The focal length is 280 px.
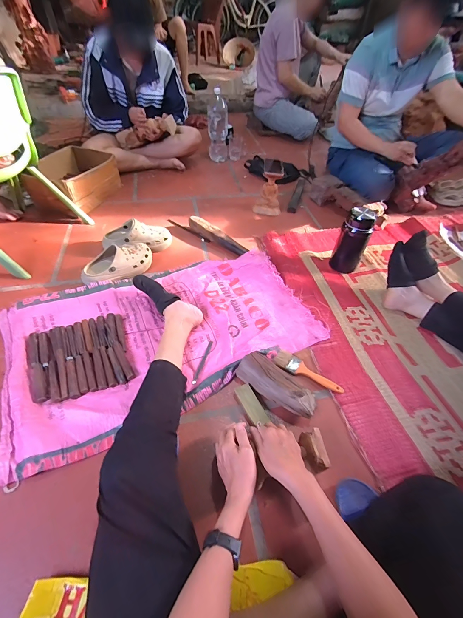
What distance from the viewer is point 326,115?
1944 mm

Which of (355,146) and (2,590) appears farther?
(355,146)

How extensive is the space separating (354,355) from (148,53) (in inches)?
59.55

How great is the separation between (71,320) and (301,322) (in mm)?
659

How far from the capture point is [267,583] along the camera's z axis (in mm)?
454

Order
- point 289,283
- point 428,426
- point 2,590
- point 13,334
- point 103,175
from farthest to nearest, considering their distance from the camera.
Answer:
point 103,175, point 289,283, point 13,334, point 428,426, point 2,590

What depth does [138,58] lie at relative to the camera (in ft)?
4.089

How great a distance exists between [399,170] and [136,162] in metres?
1.249

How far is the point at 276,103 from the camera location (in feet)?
5.852

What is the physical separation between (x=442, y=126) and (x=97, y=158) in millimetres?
1892

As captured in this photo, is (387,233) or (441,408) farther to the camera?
(387,233)

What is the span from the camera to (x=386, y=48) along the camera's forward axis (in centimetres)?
103.4

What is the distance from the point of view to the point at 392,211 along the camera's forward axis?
1.304 m

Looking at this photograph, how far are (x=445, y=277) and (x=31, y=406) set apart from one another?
1.341 m

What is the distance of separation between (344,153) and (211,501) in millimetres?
1431

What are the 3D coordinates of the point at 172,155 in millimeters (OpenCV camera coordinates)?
(-301, -784, 1428)

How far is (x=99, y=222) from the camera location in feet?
3.823

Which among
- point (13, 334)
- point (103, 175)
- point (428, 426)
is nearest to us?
point (428, 426)

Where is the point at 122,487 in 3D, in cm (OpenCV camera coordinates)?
(-16.4, 26.8, 41.9)

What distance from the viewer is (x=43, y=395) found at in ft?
2.102

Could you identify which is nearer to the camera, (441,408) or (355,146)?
(441,408)

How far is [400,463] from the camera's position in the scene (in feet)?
1.929

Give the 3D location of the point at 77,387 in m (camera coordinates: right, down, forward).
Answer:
(-0.364, 0.185, 0.660)
